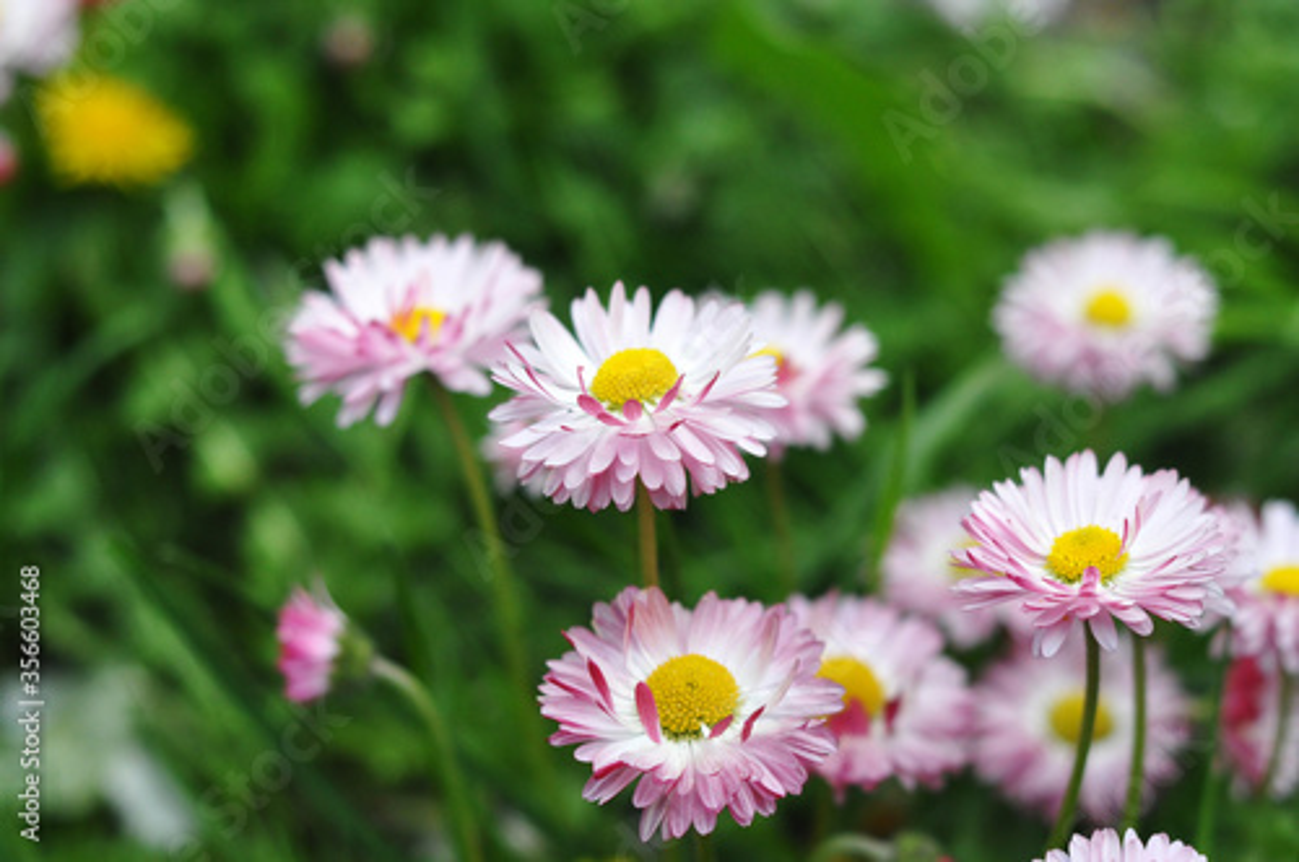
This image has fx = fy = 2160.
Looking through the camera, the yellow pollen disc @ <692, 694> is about 27.5 cm away.
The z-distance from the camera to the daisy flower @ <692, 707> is 27.5 cm.
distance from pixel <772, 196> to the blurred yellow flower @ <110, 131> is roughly 17.0 cm
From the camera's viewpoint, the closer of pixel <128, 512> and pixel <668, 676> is pixel <668, 676>.
